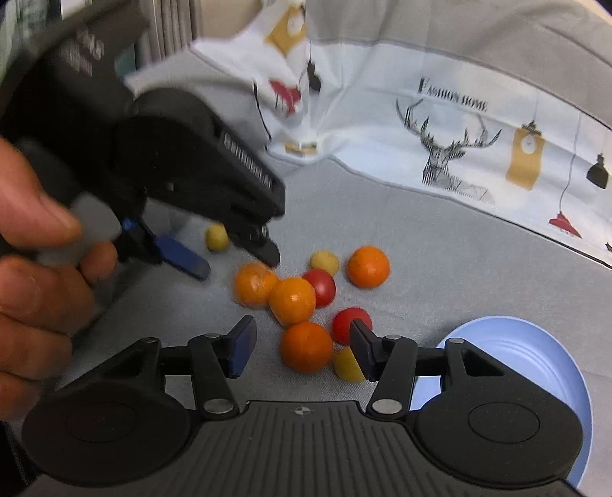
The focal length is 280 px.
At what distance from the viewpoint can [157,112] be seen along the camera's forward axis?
7.8 centimetres

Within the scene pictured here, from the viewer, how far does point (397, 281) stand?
27.3cm

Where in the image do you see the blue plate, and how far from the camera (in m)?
[536,363], 0.191 m

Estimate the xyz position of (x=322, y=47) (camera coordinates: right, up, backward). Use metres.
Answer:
(0.032, 0.378, -0.415)

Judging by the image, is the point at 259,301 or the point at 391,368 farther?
the point at 259,301

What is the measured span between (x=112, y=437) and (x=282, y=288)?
0.614 ft

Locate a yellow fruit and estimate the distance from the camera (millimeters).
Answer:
[346,365], 199 millimeters

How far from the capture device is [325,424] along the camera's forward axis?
50mm

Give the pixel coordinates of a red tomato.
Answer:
[346,321]

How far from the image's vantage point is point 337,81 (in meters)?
0.44

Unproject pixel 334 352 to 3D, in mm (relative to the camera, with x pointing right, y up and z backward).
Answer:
(24, -76, -219)

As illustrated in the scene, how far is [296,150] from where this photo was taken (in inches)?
17.72

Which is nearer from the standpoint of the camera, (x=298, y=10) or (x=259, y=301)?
(x=259, y=301)

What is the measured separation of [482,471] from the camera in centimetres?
3.2

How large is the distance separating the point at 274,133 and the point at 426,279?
30.2 cm

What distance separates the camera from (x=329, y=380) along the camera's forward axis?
204mm

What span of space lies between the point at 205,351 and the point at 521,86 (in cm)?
55.9

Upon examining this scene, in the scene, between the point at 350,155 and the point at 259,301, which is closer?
the point at 259,301

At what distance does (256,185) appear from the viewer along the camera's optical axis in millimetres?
120

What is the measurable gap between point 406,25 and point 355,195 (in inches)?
12.89
